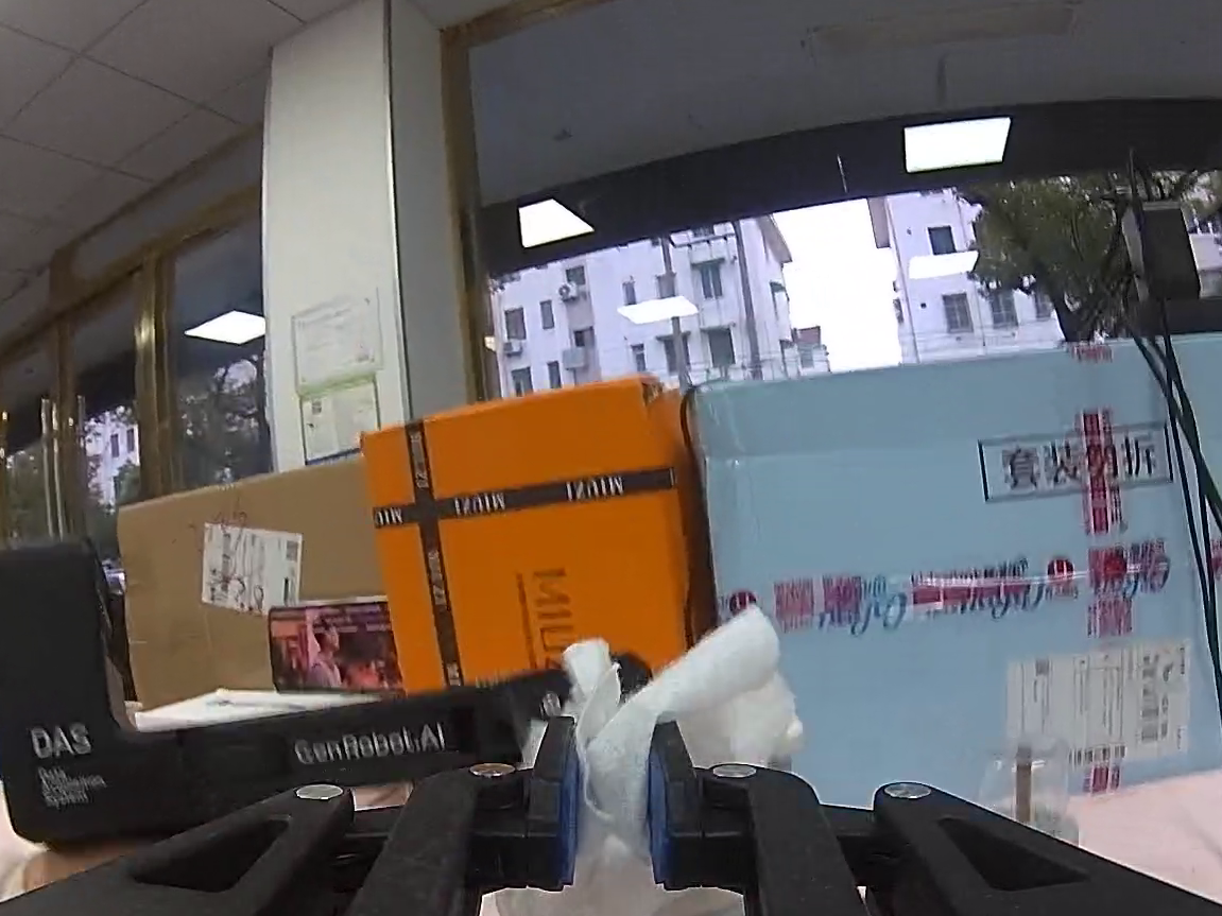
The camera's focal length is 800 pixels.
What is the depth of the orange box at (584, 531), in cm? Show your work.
Actual size ≈ 22.2 cm
Edges: (381, 566), (697, 513)
Size in pixels = √((697 - 381)² + (566 - 513)²) = 320 px
Distance from the camera = focal length · actual size / size in pixels = 800 · 22.2 / 320 = 55.5 cm
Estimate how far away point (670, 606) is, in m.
0.487
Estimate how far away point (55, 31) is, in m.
1.646
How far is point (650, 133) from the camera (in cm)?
344.6
